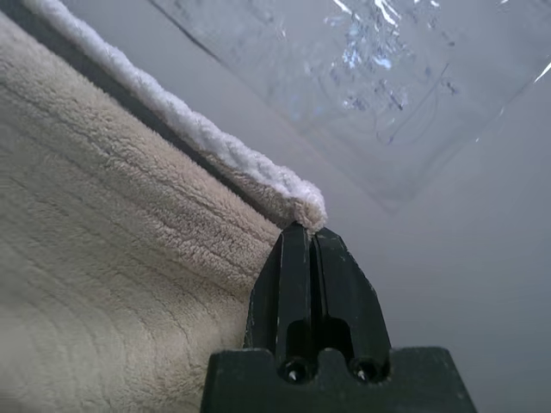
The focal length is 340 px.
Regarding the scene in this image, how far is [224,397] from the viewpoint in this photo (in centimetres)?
5.8

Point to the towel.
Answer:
(111, 293)
